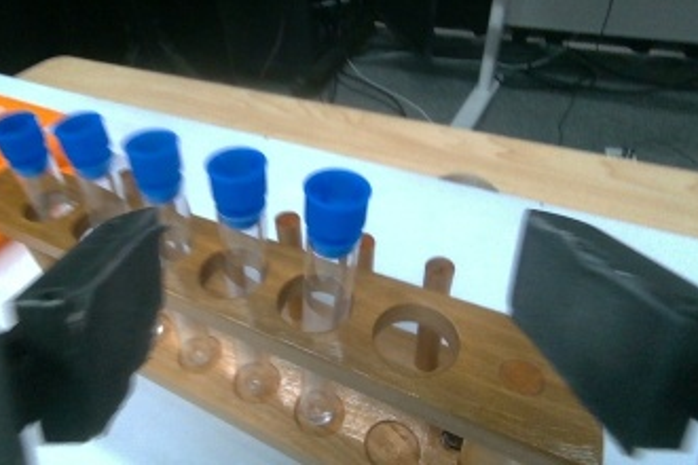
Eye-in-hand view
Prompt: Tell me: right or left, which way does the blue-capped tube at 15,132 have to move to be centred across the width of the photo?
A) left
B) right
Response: B

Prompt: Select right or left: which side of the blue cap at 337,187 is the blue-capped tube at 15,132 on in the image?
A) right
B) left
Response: B

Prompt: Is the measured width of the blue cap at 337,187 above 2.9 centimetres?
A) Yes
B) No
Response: B

